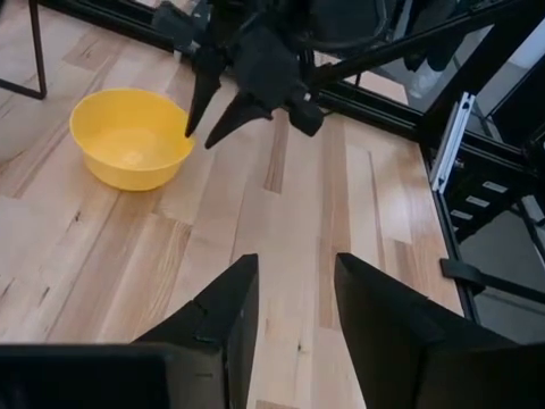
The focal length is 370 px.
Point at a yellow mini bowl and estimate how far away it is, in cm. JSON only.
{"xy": [126, 123], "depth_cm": 40.0}
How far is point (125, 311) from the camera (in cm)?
29.7
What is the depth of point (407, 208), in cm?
50.1
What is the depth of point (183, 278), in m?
0.332
